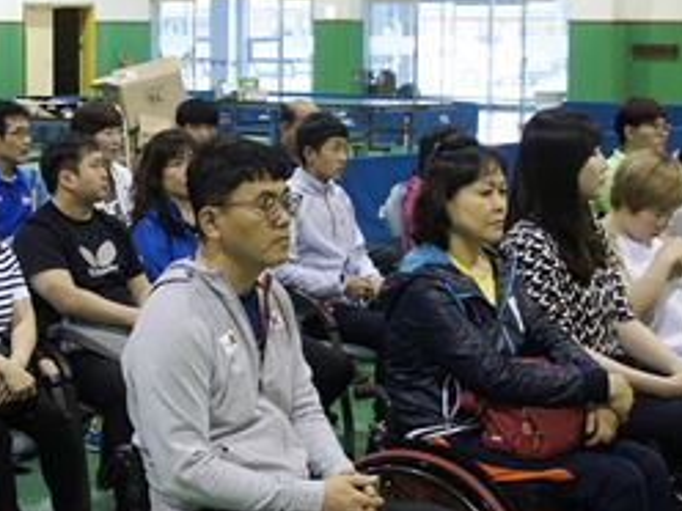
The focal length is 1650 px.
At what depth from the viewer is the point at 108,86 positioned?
35.4ft

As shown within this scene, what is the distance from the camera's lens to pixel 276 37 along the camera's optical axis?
21.7 m

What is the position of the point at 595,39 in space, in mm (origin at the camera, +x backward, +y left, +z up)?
(-18465, -2807, 2387)

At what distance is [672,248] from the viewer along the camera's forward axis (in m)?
4.12

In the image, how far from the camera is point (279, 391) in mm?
3012

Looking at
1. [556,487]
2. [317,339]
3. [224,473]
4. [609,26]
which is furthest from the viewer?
[609,26]

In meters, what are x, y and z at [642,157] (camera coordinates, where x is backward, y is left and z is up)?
(-4.26, -0.77, 0.25)

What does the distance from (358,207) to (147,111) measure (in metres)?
1.91

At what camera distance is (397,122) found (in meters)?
17.7

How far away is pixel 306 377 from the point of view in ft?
10.3

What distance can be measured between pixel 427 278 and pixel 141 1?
1963 centimetres

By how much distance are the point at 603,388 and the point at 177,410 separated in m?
1.00

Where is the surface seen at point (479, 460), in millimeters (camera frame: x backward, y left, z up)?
(-3365, -281, -415)

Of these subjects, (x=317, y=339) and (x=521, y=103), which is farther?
(x=521, y=103)

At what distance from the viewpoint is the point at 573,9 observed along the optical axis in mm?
18661

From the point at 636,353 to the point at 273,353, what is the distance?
129 cm

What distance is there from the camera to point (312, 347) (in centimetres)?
505

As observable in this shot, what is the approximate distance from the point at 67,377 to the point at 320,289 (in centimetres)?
146

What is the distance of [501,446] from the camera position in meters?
3.36

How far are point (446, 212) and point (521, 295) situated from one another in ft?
0.90

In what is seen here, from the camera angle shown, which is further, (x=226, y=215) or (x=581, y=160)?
(x=581, y=160)

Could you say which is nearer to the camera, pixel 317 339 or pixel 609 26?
pixel 317 339

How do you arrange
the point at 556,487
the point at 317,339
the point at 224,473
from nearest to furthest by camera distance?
the point at 224,473 < the point at 556,487 < the point at 317,339
